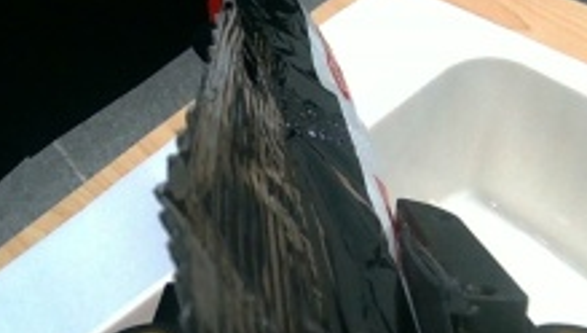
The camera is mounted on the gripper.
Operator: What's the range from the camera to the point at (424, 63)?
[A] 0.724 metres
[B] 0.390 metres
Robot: [B] 0.390 metres
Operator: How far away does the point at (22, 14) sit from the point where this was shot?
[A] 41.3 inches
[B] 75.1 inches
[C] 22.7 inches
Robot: [A] 41.3 inches
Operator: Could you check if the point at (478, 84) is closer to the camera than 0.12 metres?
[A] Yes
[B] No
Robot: [B] No
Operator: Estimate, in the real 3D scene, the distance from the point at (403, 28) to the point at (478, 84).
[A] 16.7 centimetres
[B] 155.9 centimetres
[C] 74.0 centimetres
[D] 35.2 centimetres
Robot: [A] 16.7 centimetres
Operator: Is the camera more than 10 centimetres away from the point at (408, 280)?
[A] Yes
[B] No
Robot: [B] No
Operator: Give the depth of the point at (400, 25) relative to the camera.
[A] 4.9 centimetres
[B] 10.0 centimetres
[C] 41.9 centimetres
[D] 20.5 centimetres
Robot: [C] 41.9 centimetres
